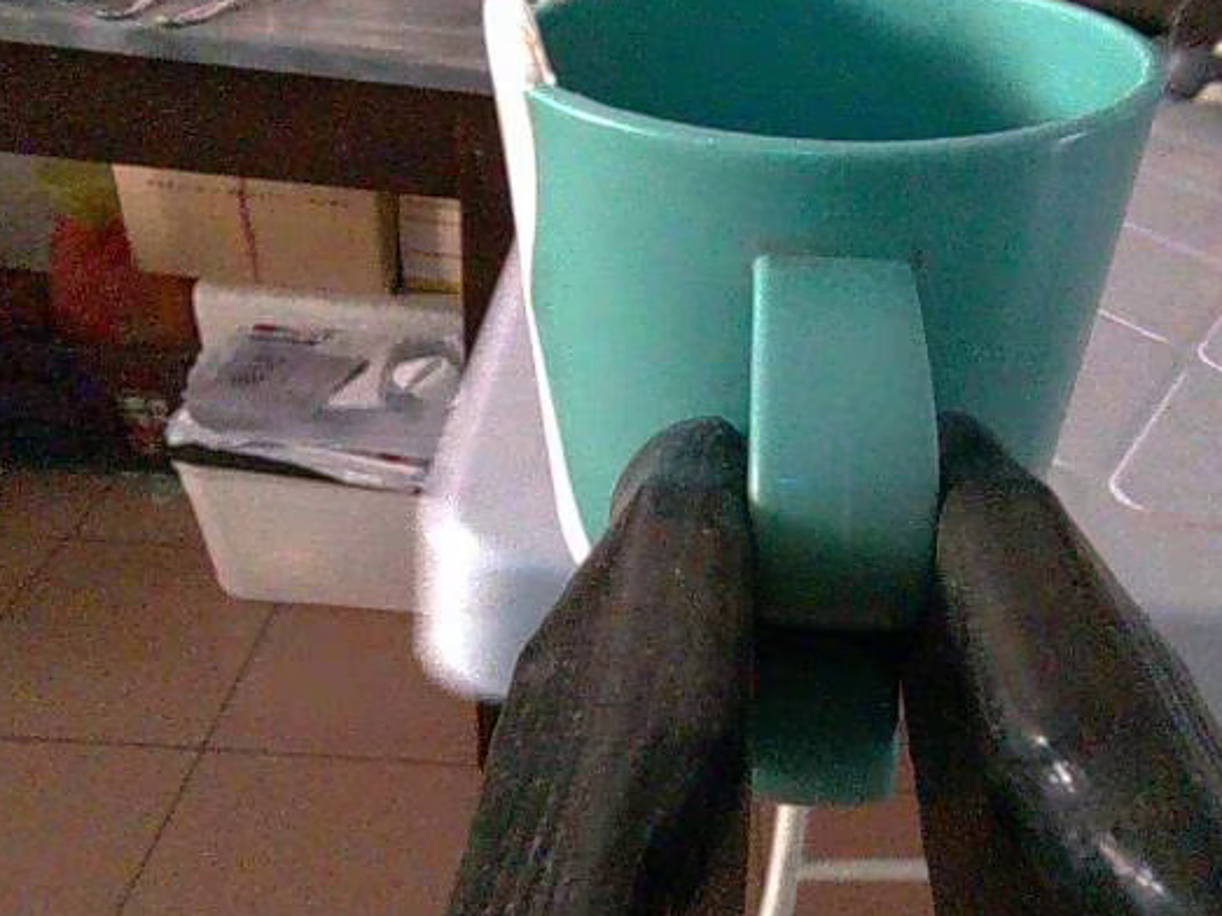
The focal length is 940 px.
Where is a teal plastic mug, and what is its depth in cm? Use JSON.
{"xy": [823, 195], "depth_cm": 8.8}
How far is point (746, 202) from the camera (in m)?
0.09
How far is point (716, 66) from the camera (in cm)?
16.5
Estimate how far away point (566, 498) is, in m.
0.14
